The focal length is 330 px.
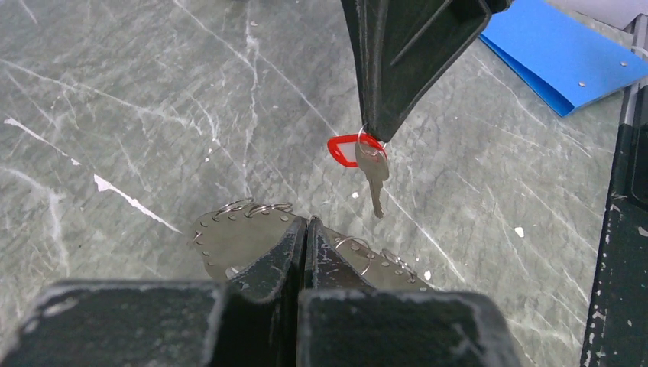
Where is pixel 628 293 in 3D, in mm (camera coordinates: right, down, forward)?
(272, 96, 291)

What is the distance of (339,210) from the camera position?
30.3 centimetres

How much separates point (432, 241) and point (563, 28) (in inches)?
15.73

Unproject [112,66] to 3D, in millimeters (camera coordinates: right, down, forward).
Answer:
(-232, -132, 360)

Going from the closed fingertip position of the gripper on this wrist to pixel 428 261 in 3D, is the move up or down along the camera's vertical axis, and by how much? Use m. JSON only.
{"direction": "down", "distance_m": 0.049}

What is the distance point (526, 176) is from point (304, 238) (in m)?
0.319

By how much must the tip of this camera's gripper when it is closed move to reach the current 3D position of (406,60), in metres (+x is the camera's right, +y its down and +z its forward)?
(0.046, -0.078, 0.011)

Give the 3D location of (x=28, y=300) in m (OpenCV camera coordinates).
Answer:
(-0.219, 0.085, 0.242)

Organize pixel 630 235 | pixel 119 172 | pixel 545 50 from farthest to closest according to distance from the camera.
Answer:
1. pixel 545 50
2. pixel 630 235
3. pixel 119 172

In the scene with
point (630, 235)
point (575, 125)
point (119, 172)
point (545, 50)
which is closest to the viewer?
point (119, 172)

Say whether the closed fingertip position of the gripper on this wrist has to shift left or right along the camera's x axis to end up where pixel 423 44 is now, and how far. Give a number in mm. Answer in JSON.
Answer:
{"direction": "right", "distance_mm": 55}

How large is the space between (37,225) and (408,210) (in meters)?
0.319

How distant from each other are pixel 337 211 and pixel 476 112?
214 millimetres

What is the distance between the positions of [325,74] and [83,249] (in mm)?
294

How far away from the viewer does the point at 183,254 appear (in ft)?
0.886

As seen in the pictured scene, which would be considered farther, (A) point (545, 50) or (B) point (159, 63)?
(A) point (545, 50)

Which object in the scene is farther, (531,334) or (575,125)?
(575,125)

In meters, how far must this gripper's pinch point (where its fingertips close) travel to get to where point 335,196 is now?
0.162

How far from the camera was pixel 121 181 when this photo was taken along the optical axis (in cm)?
29.6

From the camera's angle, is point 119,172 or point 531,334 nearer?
point 531,334

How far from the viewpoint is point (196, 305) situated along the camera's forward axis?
0.033 meters

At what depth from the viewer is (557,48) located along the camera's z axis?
0.433 metres

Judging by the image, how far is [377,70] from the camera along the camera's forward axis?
0.154m

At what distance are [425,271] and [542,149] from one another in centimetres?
21.0

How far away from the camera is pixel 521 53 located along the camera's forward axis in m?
0.423

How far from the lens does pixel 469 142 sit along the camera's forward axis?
35.8cm

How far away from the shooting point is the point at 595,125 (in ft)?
1.284
